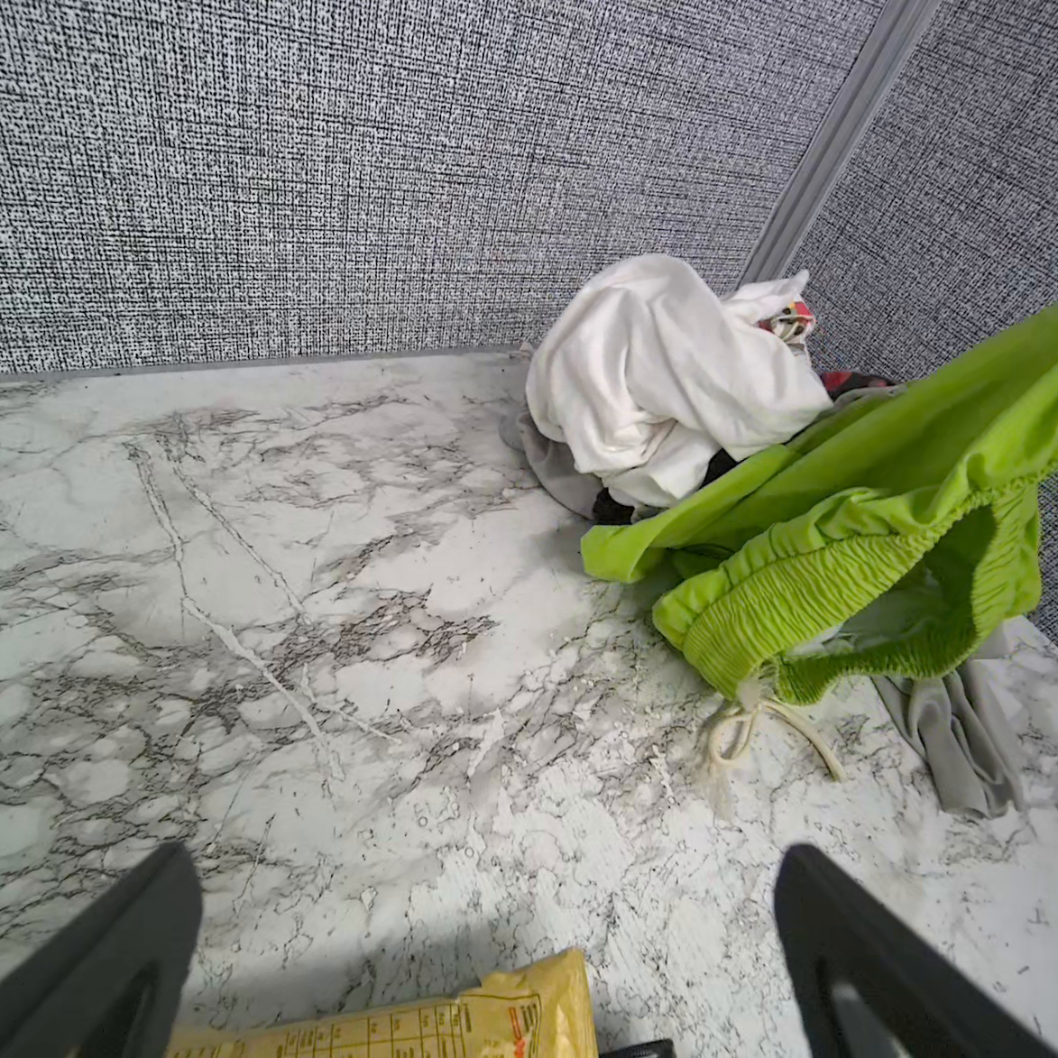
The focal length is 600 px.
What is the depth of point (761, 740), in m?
0.443
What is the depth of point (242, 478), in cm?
47.2
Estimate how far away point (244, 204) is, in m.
0.519
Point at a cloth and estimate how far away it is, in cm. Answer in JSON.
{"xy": [662, 379], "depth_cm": 43.1}
